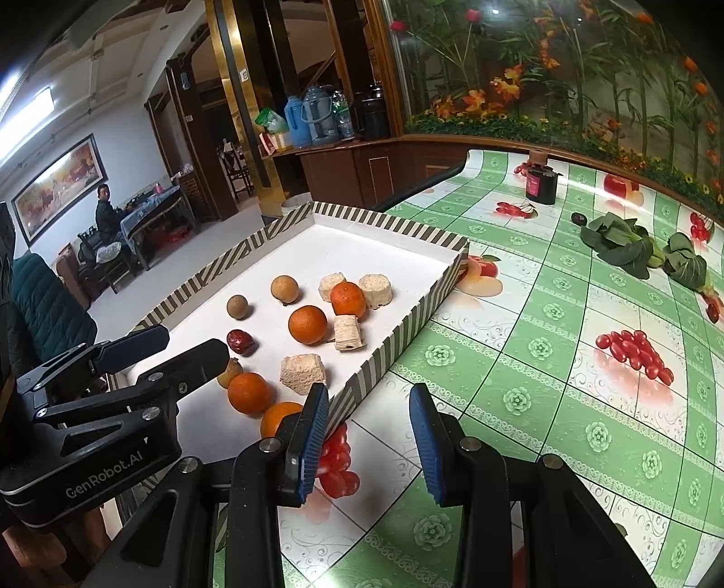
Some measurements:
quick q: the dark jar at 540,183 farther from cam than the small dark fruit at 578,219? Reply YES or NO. YES
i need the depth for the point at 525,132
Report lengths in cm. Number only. 85.7
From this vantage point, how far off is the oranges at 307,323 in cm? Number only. 21.1
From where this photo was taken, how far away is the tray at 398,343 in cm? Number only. 19.5
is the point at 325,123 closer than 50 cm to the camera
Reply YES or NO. NO
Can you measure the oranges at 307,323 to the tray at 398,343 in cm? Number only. 7.0
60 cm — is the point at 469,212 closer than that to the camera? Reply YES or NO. YES
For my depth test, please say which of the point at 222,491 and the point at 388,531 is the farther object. point at 388,531
